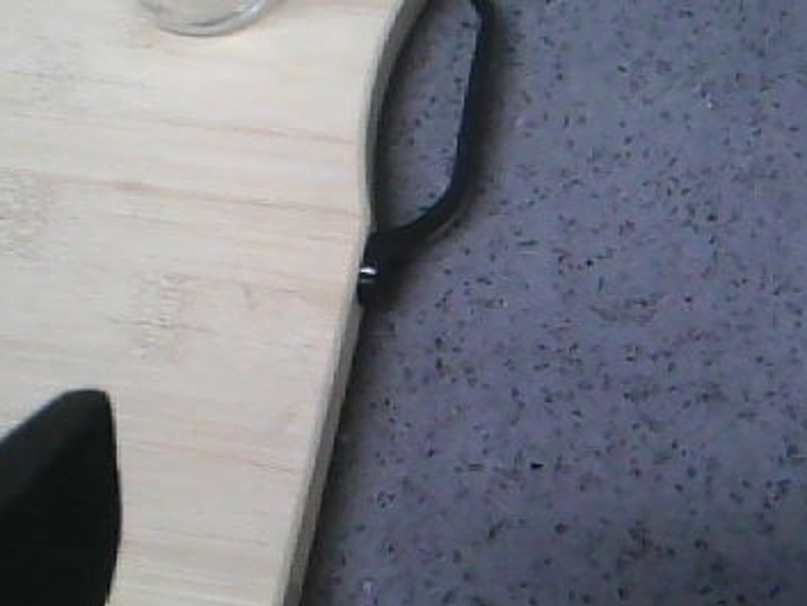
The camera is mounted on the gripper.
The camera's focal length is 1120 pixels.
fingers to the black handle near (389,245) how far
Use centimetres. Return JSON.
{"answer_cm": 15.2}
